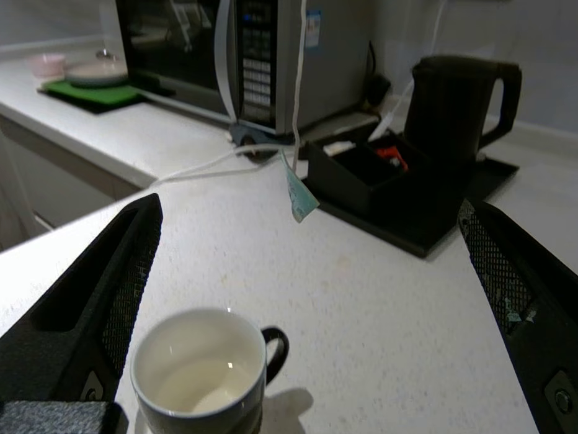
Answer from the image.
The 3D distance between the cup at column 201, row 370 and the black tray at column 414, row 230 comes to 354 millimeters.
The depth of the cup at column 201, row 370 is 298 millimeters.
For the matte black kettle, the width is 164 millimeters.
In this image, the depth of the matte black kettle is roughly 585 millimeters.
